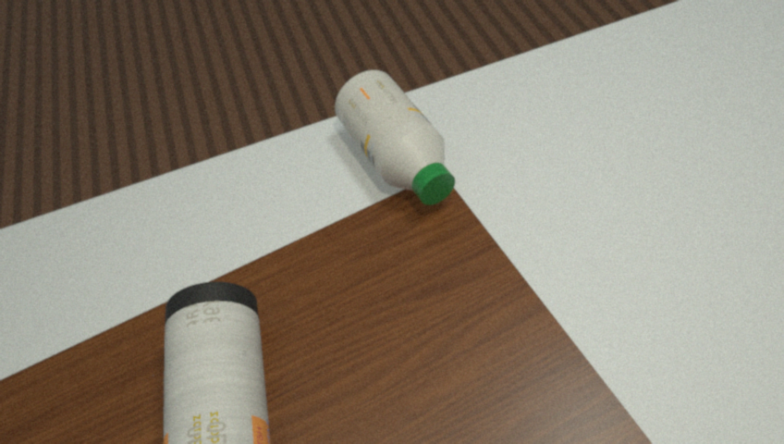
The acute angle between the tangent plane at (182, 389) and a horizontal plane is 19°.
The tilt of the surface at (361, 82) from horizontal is 7°.
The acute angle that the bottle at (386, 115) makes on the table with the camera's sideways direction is 61°.
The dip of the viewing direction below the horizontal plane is 53°.
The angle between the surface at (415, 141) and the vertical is 58°.
